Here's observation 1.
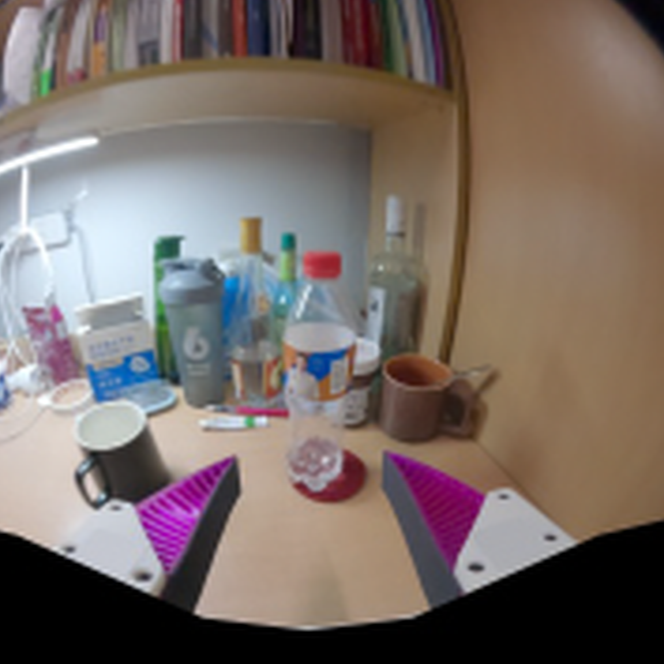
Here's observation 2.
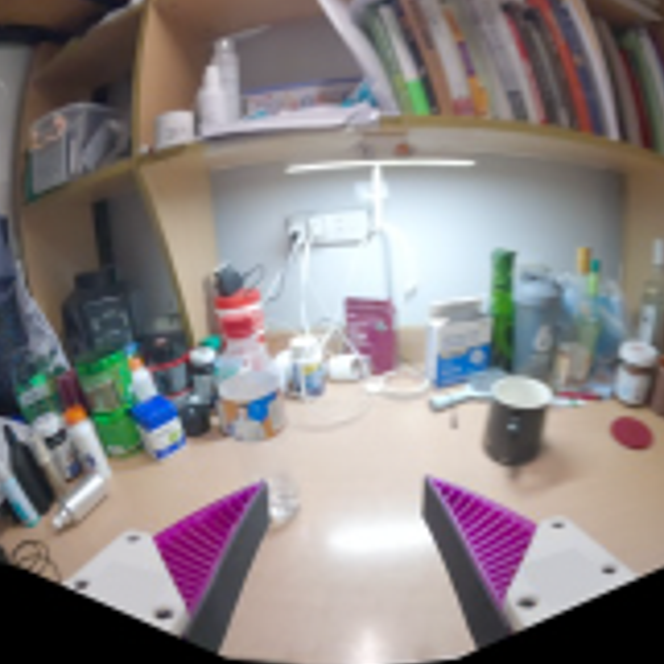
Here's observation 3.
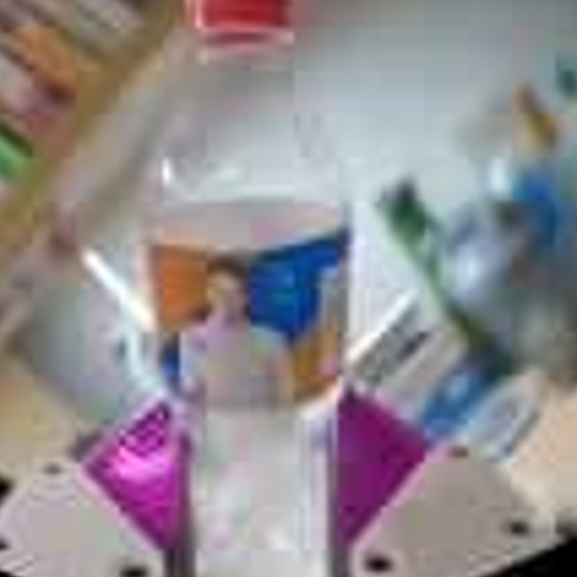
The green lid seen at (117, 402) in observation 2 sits 0.487 m from the camera.
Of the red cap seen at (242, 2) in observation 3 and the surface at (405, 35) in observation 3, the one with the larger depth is the surface at (405, 35) in observation 3.
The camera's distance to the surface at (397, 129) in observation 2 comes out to 0.444 m.
